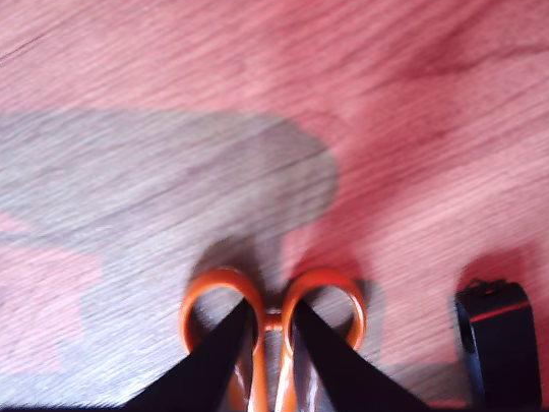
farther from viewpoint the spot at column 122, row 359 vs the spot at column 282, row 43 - The spot at column 122, row 359.
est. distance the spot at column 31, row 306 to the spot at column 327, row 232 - 0.087 m.
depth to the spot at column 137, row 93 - 0.112 m.
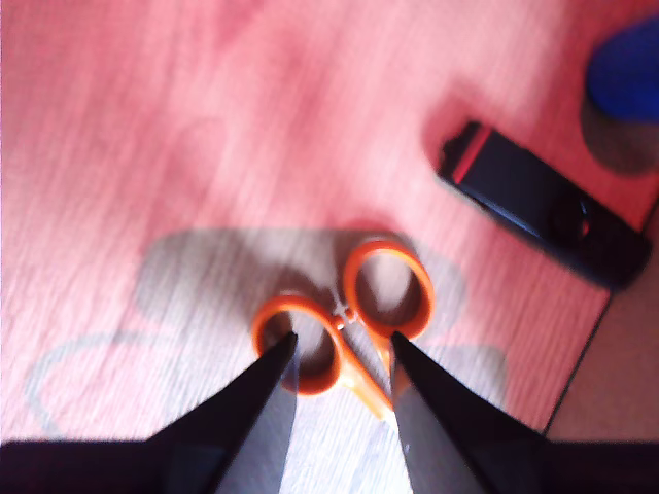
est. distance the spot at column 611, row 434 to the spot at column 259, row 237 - 0.113 m.
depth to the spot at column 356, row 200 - 0.133 m.
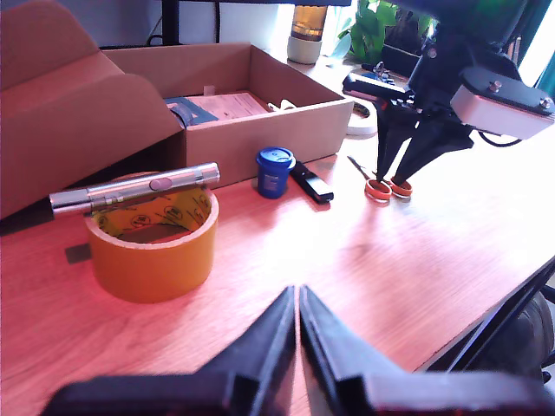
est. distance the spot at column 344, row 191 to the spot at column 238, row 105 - 0.214 m.
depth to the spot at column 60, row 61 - 0.415 m.
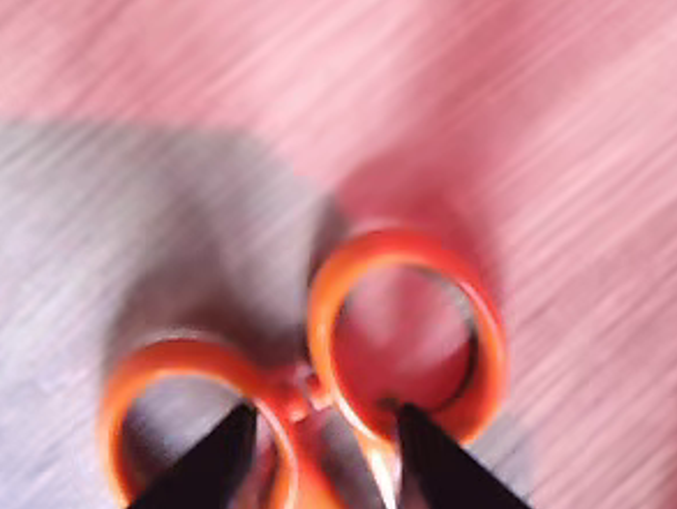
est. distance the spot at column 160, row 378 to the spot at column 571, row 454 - 0.061 m.
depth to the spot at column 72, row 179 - 0.126 m.
